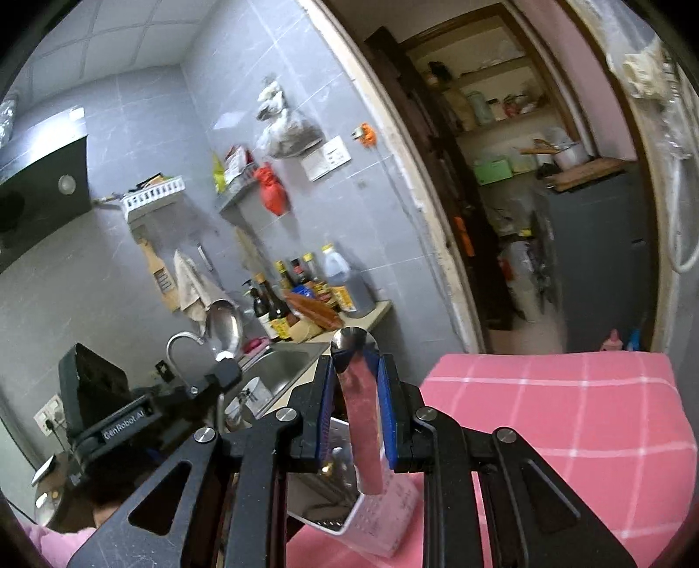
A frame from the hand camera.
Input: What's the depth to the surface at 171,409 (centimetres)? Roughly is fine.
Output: Its depth is about 13 cm.
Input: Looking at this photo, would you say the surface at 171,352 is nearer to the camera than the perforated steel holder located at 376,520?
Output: no
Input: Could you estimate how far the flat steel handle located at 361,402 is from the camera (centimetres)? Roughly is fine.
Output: About 12 cm from the camera.
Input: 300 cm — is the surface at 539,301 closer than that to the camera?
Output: yes
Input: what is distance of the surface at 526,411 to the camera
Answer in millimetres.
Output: About 295 mm from the camera.
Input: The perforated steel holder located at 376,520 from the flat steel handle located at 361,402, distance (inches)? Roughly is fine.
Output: ~8 in
